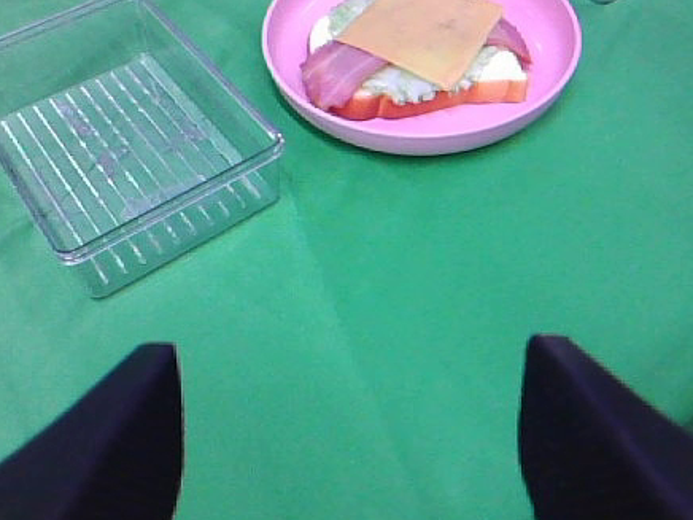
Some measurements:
> fingertips to the sandwich at (401,51) under 0.92 m?
A: Yes B: No
A
